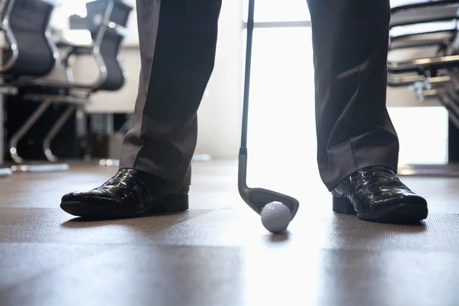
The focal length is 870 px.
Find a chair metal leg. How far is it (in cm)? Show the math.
Pixel: (21, 135)
Opposite edges: (27, 171), (45, 99)
Size in the image = sqrt((45 - 27)^2 + (171 - 99)^2) = 74 px
Physical size: about 35.5 cm
Distance = focal length * physical size / size in the image = 870 * 35.5 / 74 = 417.4 cm
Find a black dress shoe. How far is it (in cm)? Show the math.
Pixel: (128, 197)
Opposite edges: (60, 203), (187, 191)
Size in the image = sqrt((187 - 60)^2 + (203 - 191)^2) = 128 px
Physical size: about 20.6 cm
Distance = focal length * physical size / size in the image = 870 * 20.6 / 128 = 140.0 cm
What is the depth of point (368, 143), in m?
1.428
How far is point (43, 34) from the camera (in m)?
3.384
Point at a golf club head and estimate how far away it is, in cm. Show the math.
Pixel: (261, 193)
Opposite edges: (238, 177), (294, 215)
Size in the image = sqrt((294 - 238)^2 + (215 - 177)^2) = 68 px
Physical size: about 10.2 cm
Distance = focal length * physical size / size in the image = 870 * 10.2 / 68 = 130.5 cm
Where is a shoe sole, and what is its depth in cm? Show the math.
Pixel: (123, 211)
Opposite edges: (65, 211), (187, 205)
Size in the image = sqrt((187 - 65)^2 + (211 - 205)^2) = 122 px
Physical size: about 19.4 cm
Distance = focal length * physical size / size in the image = 870 * 19.4 / 122 = 138.3 cm
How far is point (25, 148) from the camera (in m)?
5.614
